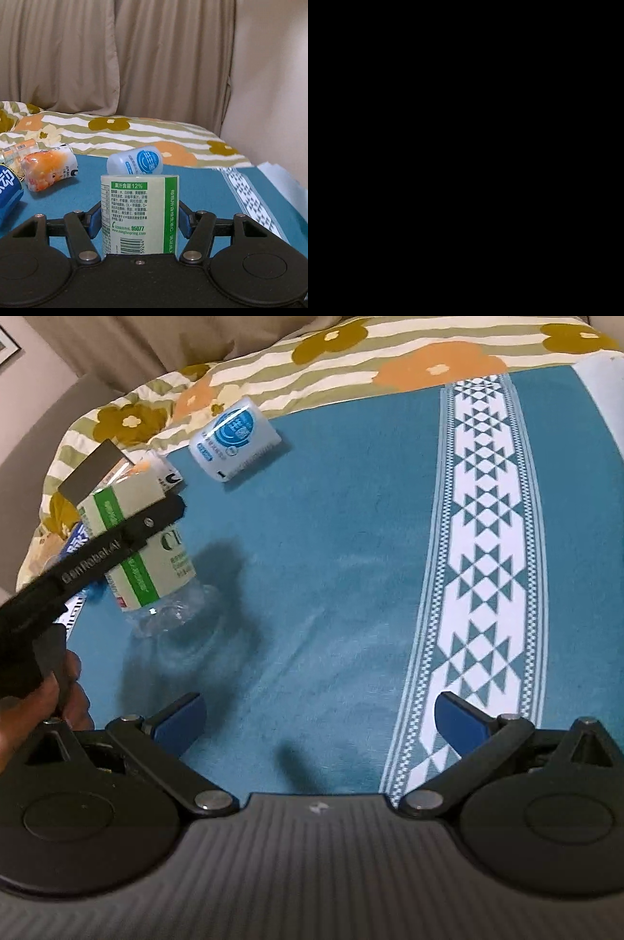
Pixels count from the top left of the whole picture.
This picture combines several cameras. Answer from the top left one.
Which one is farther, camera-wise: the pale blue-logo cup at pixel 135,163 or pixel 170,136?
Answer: Pixel 170,136
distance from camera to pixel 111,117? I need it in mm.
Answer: 1194 millimetres
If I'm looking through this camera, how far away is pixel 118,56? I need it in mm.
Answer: 1157 millimetres
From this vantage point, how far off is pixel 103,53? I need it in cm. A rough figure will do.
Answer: 108 centimetres
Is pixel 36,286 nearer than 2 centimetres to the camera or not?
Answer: No
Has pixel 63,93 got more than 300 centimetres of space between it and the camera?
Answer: No
